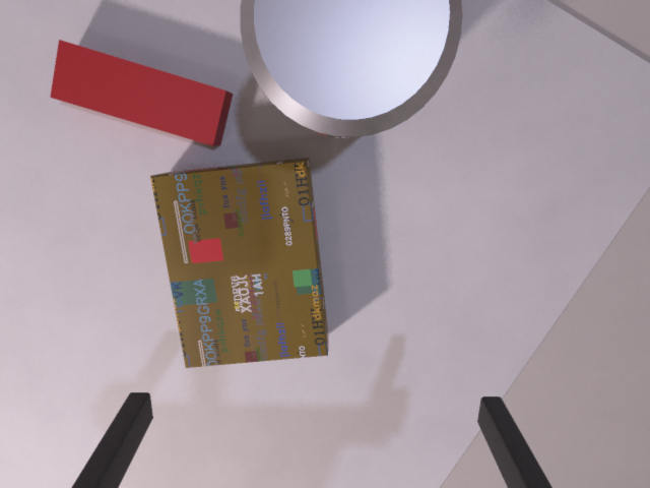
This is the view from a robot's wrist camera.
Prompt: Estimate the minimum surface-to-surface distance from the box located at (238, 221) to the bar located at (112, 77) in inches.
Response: About 0.4 in.

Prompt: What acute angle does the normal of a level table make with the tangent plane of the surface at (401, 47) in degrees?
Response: About 90°.

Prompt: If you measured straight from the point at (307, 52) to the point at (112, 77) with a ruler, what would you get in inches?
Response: About 6.1 in.

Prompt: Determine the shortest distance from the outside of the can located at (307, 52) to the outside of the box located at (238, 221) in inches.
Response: About 0.5 in.

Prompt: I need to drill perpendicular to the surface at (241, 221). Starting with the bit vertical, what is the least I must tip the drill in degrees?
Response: About 0°.

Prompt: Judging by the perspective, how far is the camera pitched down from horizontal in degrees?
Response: About 77°.

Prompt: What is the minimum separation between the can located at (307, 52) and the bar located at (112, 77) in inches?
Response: About 1.1 in.

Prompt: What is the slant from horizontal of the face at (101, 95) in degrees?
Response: About 0°.

